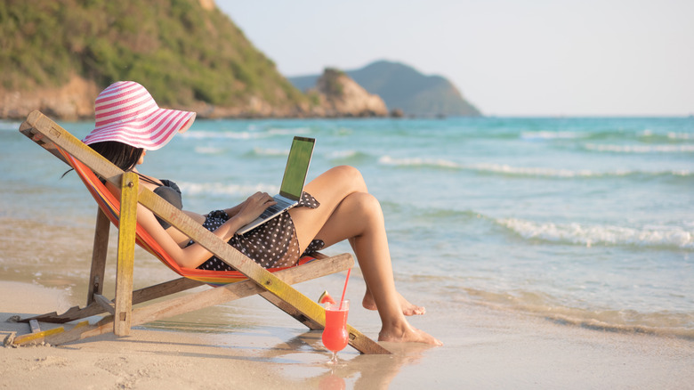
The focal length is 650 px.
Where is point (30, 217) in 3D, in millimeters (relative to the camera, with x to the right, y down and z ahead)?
(-3254, 233, 6668)

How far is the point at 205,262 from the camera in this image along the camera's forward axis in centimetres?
281

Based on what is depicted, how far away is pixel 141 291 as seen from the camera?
2.87m

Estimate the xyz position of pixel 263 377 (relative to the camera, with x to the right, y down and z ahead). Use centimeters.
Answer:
(-31, 69, 245)

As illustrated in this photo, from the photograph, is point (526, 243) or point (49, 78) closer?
point (526, 243)

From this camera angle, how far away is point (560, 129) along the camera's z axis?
38.1m

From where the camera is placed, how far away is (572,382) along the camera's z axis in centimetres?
256

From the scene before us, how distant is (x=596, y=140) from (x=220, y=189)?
17993 mm

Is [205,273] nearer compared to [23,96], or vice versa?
[205,273]

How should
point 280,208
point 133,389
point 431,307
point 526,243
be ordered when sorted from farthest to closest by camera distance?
point 526,243 > point 431,307 > point 280,208 > point 133,389

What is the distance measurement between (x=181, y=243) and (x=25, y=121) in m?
0.82

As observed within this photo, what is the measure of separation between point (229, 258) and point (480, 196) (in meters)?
7.38

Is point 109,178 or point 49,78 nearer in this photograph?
point 109,178

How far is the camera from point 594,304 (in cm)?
393

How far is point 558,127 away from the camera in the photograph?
4094 cm

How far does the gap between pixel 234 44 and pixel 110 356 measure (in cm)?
6943

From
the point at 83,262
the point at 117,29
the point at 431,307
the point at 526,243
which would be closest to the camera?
the point at 431,307

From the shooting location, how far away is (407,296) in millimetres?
4098

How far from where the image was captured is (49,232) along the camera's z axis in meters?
5.88

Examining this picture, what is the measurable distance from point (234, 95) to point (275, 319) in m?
61.2

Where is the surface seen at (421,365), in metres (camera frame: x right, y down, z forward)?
(0.31, 0.71, 2.71)

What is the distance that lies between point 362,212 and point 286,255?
0.37 metres

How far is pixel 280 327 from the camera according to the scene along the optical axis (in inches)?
129
